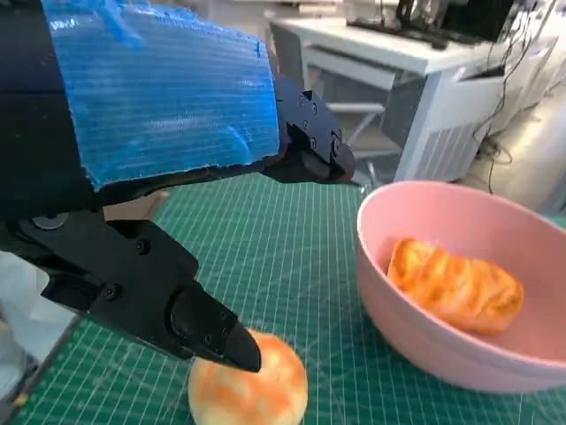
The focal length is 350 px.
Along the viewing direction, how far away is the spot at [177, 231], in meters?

about 0.372 m

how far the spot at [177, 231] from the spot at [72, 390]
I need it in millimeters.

about 177 mm

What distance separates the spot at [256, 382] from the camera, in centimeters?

about 19.4 cm

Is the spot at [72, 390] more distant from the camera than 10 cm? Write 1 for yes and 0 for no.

1

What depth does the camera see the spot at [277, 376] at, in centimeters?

about 20.0 cm

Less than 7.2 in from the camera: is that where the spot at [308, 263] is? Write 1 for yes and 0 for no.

0

